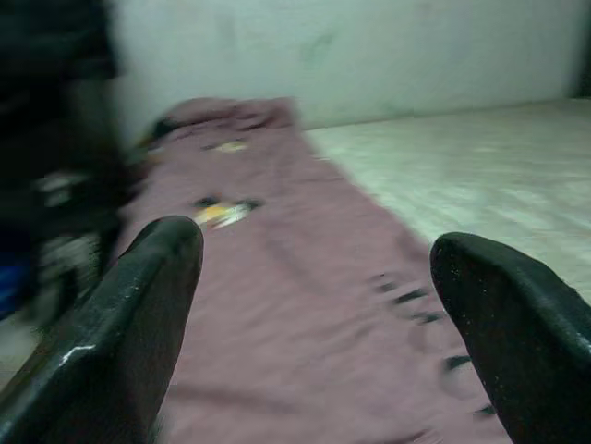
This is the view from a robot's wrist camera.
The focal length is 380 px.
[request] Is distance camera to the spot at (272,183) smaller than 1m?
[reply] Yes.
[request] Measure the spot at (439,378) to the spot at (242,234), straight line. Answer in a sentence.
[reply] The distance is about 0.358m.
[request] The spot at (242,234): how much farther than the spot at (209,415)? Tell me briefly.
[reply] Around 0.305m deeper.
